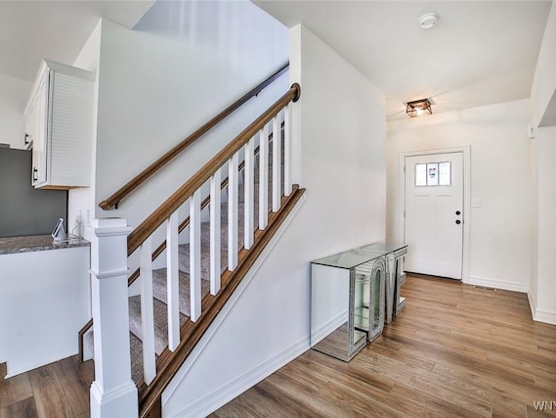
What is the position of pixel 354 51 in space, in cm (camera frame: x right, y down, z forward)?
(70, -144, 265)

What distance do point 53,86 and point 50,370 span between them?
2033 millimetres

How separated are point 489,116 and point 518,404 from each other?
363cm

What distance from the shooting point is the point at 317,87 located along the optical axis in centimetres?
246

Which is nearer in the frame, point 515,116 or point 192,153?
point 192,153

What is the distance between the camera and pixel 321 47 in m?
2.50

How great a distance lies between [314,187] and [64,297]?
83.5 inches

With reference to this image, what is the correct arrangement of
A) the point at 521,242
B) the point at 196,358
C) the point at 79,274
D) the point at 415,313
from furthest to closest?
the point at 521,242 > the point at 415,313 > the point at 79,274 > the point at 196,358

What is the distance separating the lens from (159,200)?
2400 millimetres

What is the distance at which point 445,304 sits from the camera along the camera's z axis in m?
3.29

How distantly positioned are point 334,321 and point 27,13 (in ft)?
11.2

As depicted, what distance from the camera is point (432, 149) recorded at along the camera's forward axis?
14.4 ft

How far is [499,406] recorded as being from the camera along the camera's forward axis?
1673 millimetres

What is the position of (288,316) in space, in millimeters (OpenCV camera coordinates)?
(82, 806, 2169)

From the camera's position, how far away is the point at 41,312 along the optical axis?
2121 millimetres

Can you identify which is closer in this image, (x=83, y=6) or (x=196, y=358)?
(x=196, y=358)

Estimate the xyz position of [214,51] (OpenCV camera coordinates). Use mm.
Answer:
(-617, -1533, 2822)

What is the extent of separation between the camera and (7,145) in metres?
3.05

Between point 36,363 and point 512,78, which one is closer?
point 36,363

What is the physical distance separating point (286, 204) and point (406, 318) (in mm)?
1847

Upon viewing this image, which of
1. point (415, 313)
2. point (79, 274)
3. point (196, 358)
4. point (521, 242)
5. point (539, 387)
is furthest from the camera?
point (521, 242)

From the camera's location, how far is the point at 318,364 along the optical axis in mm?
2119

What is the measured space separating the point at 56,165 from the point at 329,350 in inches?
98.8
